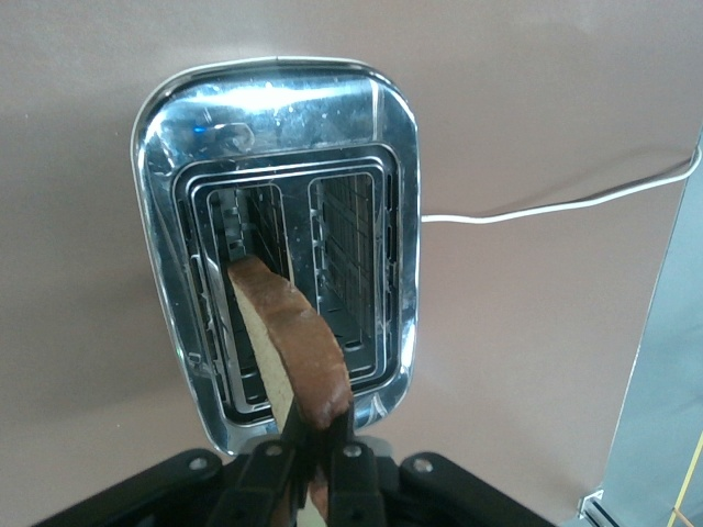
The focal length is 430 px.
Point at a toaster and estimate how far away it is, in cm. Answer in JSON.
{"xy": [177, 143], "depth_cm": 19.6}
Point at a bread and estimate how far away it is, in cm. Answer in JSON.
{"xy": [294, 349], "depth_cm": 14.1}
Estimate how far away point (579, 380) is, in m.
0.71
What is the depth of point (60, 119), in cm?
32.8
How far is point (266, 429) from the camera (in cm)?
27.7
